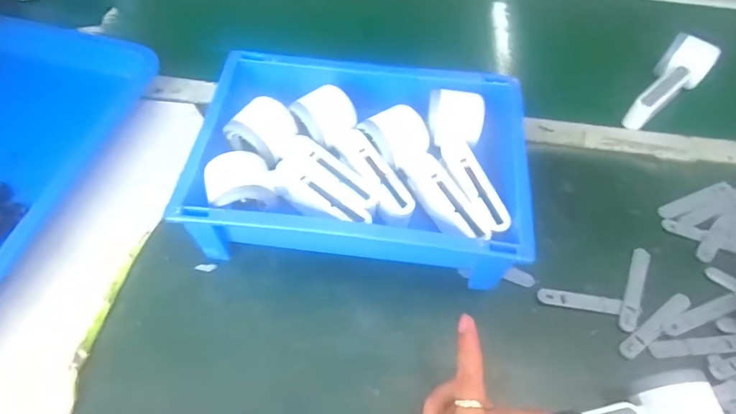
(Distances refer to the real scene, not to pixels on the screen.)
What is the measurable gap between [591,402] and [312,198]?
0.973 feet

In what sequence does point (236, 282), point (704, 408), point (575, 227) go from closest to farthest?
point (704, 408) → point (236, 282) → point (575, 227)

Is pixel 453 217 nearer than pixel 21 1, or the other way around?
pixel 453 217

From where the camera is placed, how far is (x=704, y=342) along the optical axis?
41.6 cm

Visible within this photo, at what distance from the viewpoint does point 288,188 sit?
1.392ft

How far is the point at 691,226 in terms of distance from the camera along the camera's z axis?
19.22 inches

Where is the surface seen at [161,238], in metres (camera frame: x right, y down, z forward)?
(-0.204, 0.032, 0.456)

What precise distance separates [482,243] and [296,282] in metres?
0.180

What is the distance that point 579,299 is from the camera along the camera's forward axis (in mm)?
437

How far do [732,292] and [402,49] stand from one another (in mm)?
802

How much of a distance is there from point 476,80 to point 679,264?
276 millimetres

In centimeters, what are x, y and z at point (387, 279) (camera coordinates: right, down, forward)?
(1.9, 7.1, 45.3)

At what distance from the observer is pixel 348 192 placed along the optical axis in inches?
16.39

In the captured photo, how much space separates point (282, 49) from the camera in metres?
1.007

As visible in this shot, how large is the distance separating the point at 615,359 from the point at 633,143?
27.4cm

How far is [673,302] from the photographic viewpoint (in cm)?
43.8

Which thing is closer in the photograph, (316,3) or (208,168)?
(208,168)

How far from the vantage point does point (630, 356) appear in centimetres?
40.9

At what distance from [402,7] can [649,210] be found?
0.712 m

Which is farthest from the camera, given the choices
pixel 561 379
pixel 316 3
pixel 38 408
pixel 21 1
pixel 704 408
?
pixel 316 3

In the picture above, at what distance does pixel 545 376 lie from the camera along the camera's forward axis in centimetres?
40.5

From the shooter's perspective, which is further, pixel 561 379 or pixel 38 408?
pixel 38 408

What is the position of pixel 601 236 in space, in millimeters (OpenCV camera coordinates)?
(248, 32, 488)
